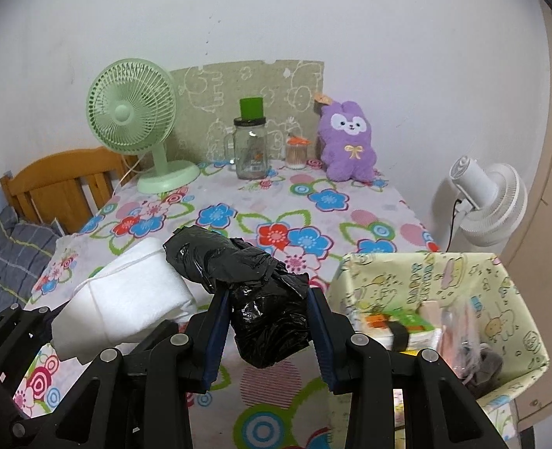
Of the purple plush toy near x=347, y=149 and the green desk fan near x=134, y=122, the lower depth value goes to the green desk fan.
By my estimate, the small container near x=296, y=153 is 57.6 cm from the camera.
Between the spot at pixel x=85, y=179 and the spot at pixel x=160, y=221, the more distant from the lens is the spot at pixel x=85, y=179.
From where the picture was taken, the spot at pixel x=95, y=334 is about 8.2 cm away.
Seen from the camera, the spot at pixel x=152, y=165 lies at a depth of 66.4 cm.
